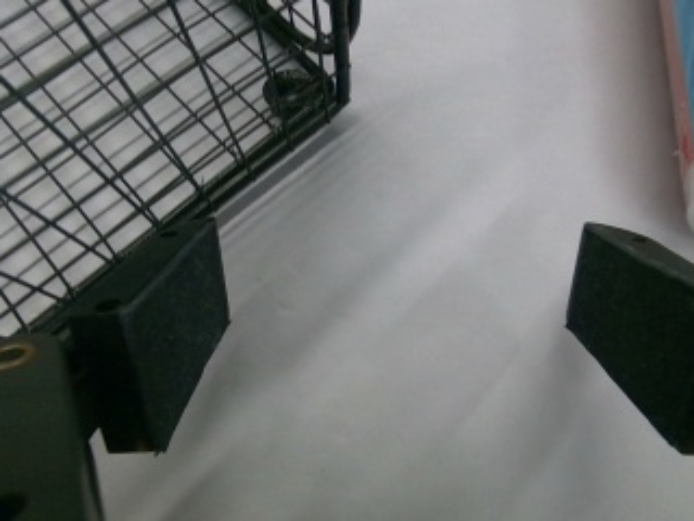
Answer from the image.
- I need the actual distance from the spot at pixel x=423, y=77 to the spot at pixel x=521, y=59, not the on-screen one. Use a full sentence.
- The actual distance between the spot at pixel x=423, y=77 and the spot at pixel x=521, y=59 is close to 30 mm.
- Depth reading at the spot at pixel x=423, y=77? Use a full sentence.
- The spot at pixel x=423, y=77 lies at roughly 134 mm from the camera.
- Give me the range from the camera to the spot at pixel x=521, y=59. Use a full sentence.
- The spot at pixel x=521, y=59 lies at roughly 136 mm from the camera.
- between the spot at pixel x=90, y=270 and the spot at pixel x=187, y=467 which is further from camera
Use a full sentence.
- Comparing how far the spot at pixel x=90, y=270 and the spot at pixel x=187, y=467 are from the camera, the farther is the spot at pixel x=90, y=270.
